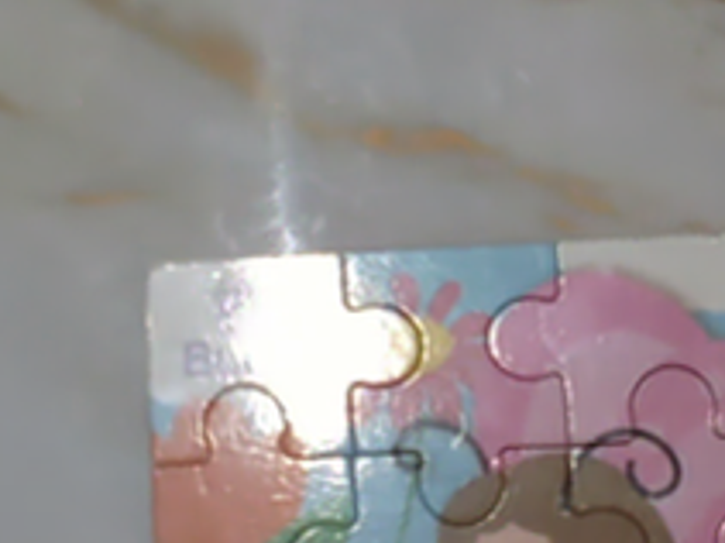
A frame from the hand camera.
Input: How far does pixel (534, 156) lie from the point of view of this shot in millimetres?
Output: 229 millimetres.
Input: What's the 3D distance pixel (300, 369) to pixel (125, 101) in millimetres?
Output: 48 millimetres.
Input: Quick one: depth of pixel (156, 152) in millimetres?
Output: 233 millimetres.
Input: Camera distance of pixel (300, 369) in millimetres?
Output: 223 millimetres.
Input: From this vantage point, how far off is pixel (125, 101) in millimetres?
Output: 234 millimetres.
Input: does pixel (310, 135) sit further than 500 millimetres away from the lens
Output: No.
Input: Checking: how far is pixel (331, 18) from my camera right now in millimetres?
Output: 235 millimetres.
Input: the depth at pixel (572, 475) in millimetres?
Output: 218 millimetres.
